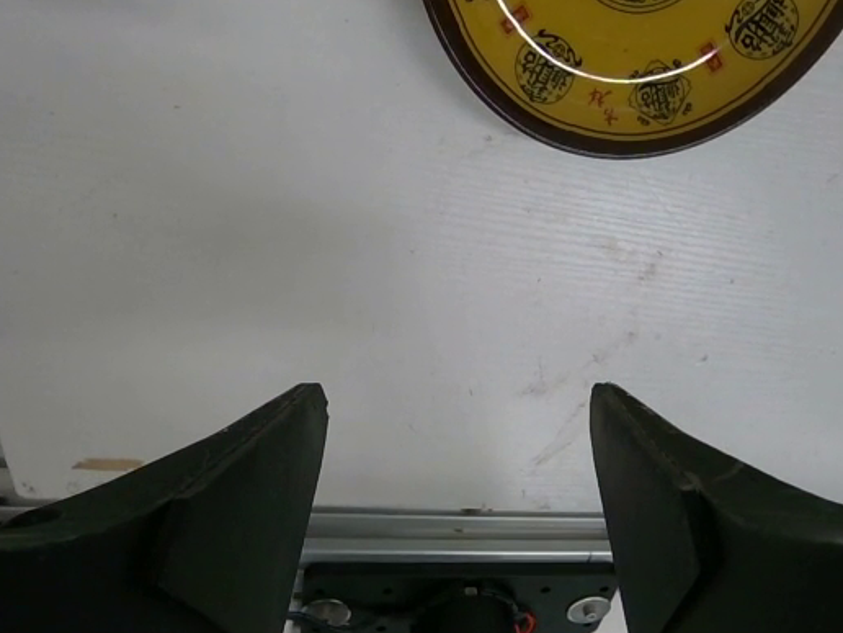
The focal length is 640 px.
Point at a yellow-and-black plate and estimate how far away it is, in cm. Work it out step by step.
Position in the image: (616, 40)
Opposite edges: (441, 40), (832, 40)
Apparent size = 832 − 441 = 391 px
True size ≈ 13.1 cm
Distance = focal length × true size / apparent size = 640 × 13.1 / 391 = 21.4 cm
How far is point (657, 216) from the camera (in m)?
0.268
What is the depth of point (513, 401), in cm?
31.8
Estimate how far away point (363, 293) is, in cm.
27.1
